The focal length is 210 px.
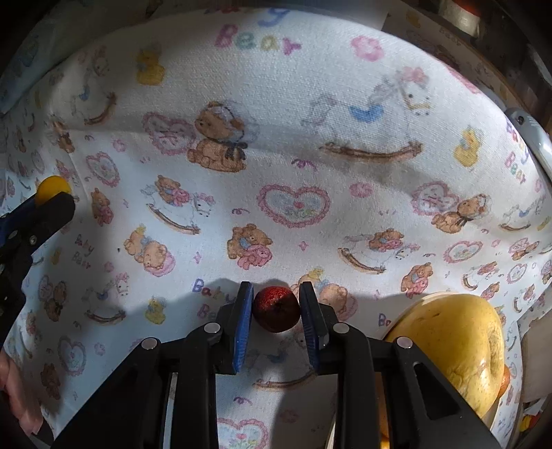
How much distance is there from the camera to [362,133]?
6.7 cm

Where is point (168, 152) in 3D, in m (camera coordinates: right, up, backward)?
(-0.053, 0.039, -0.090)

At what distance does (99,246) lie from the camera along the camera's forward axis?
132 mm

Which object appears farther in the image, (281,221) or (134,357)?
(281,221)

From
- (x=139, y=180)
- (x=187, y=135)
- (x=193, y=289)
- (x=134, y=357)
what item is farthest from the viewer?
(x=193, y=289)

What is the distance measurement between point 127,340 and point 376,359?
0.143 m

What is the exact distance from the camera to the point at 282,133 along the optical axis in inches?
2.93

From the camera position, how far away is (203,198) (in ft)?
0.373

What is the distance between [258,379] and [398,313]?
112 millimetres

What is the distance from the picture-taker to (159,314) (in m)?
0.116

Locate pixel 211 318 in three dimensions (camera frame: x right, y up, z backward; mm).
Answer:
(-41, -54, -121)

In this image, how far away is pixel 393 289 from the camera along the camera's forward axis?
0.142 metres

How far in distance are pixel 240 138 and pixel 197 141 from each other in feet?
0.067

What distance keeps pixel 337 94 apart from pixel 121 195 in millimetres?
149

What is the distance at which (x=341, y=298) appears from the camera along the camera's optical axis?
139 millimetres

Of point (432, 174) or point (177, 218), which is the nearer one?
point (432, 174)

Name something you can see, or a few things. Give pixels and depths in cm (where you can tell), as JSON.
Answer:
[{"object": "big yellow fruit", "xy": [458, 348]}, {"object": "teddy-bear cloth", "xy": [293, 154], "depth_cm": 8.2}, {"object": "small red fruit", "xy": [276, 308], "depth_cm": 11.1}]

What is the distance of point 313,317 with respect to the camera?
0.088 metres
